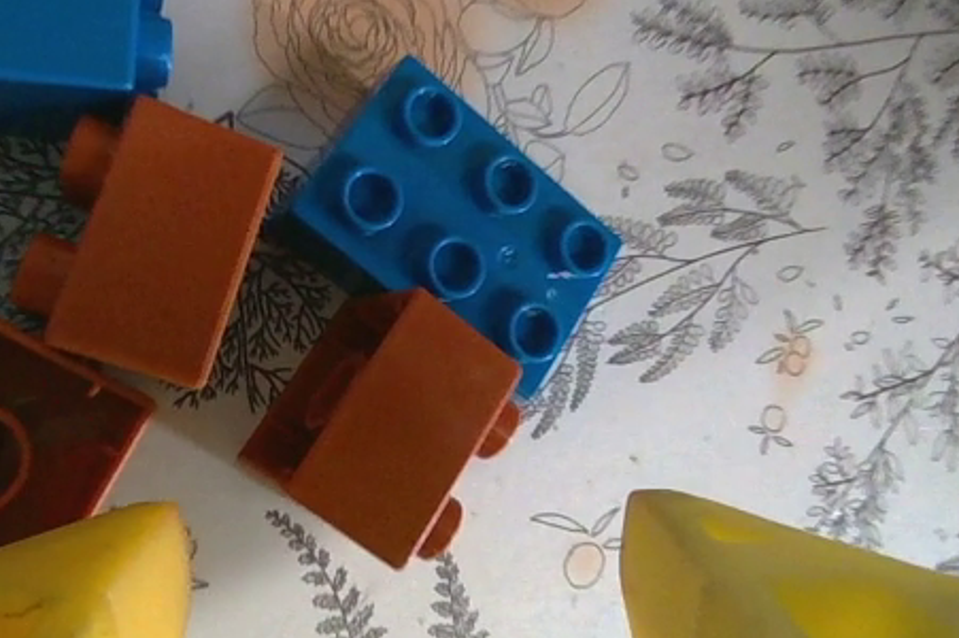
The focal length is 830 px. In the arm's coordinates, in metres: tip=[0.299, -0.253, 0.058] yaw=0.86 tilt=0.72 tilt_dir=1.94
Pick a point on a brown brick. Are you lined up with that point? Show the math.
Brown brick: at (383, 422)
Where the gripper would land if lowered straight down: (373, 524)
Error right in the picture ≈ 0.002 m
Error up in the picture ≈ 0.013 m
Picture right, in the arm's axes = (cos(yaw), sin(yaw)) = (cos(0.86), sin(0.86)) = (0.652, 0.758)
Picture up, in the arm's axes = (-sin(yaw), cos(yaw)) = (-0.758, 0.652)
Move = error right * picture right + error up * picture up = 0.002 * (0.652, 0.758) + 0.013 * (-0.758, 0.652) = (-0.009, 0.010) m
Target = tip + move = (0.299, -0.253) + (-0.009, 0.010) = (0.290, -0.243) m
Length of the move = sqrt((-0.009)^2 + 0.010^2) = 0.013 m
Lined up (within 0.02 m)? 0.013 < 0.02, so yes
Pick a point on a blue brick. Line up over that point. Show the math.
Blue brick: at (458, 213)
Where the gripper would land if lowered straight down: (373, 524)
Error right in the picture ≈ 0.019 m
Error up in the picture ≈ 0.043 m
Picture right, in the arm's axes = (cos(yaw), sin(yaw)) = (cos(0.86), sin(0.86)) = (0.652, 0.758)
Picture up, in the arm's axes = (-sin(yaw), cos(yaw)) = (-0.758, 0.652)
Move = error right * picture right + error up * picture up = 0.019 * (0.652, 0.758) + 0.043 * (-0.758, 0.652) = (-0.020, 0.042) m
Target = tip + move = (0.299, -0.253) + (-0.020, 0.042) = (0.279, -0.211) m
Length of the move = sqrt((-0.020)^2 + 0.042^2) = 0.047 m
Lined up before the move (within 0.02 m)? 0.047 >= 0.02, so no
